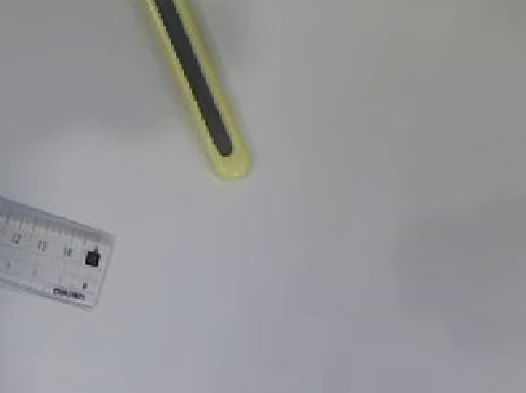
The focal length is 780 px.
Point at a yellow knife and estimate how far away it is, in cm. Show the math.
Location: (186, 53)
Opposite edges: (161, 48), (200, 32)
Span in the image = √((200 - 161)² + (48 - 32)²) = 42 px
True span ≈ 1.6 cm
Depth = focal length × true span / span in the image = 780 × 1.6 / 42 = 29.7 cm
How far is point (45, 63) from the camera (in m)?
0.293
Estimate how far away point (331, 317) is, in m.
0.314
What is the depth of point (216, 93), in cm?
29.7
